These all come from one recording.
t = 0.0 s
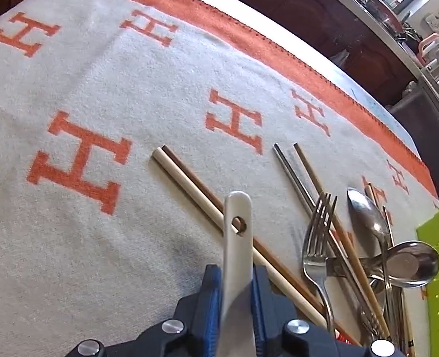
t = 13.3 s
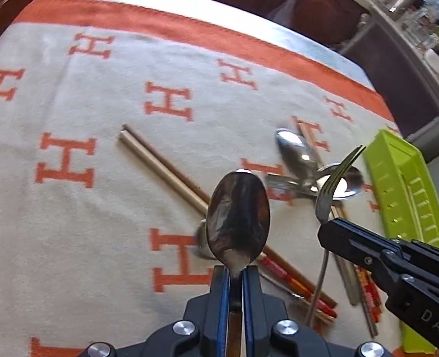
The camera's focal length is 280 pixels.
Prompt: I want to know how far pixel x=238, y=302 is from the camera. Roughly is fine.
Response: Its depth is about 110 mm.

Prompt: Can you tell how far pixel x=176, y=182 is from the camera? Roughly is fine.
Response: I'd say 211 mm.

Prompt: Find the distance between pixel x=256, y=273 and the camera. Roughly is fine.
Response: It's roughly 112 mm from the lens.

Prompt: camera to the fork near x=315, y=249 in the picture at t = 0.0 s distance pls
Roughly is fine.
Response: It's 166 mm away.

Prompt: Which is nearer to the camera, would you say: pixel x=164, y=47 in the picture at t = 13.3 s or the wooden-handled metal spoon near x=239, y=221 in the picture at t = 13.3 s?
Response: Going with the wooden-handled metal spoon near x=239, y=221 in the picture at t = 13.3 s.

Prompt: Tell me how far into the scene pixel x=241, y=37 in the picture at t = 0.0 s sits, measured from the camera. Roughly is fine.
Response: Looks like 280 mm.

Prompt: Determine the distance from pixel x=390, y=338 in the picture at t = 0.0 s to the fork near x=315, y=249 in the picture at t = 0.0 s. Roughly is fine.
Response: The distance is about 106 mm.

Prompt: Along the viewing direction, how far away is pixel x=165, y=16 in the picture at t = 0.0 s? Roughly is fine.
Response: 230 mm or so.

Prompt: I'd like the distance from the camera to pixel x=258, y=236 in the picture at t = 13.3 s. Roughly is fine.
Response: Roughly 127 mm.

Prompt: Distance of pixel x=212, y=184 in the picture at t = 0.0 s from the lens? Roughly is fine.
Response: Around 157 mm.

